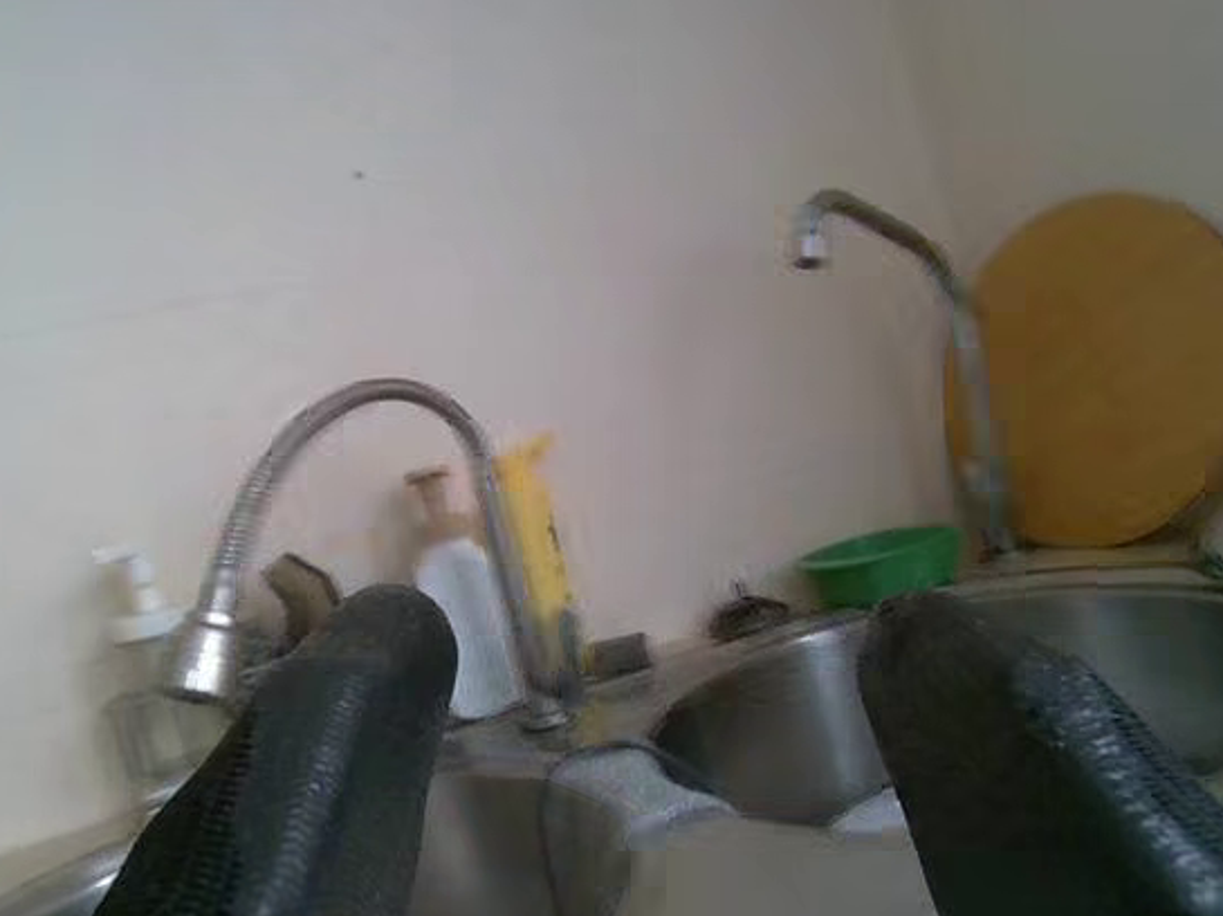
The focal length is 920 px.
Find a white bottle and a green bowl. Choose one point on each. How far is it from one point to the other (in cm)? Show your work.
White bottle: at (452, 566), depth ~ 67.9 cm
Green bowl: at (860, 571), depth ~ 75.9 cm
Gap across the image ~ 32.4 cm
Depth gap = 75.9 - 67.9 = 8.0 cm
Total distance = sqrt(gap across the image**2 + depth gap**2) = sqrt(32.4**2 + 8.0**2) = 33.4 cm
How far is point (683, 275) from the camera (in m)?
0.836
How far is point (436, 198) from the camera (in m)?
0.784
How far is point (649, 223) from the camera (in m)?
0.831
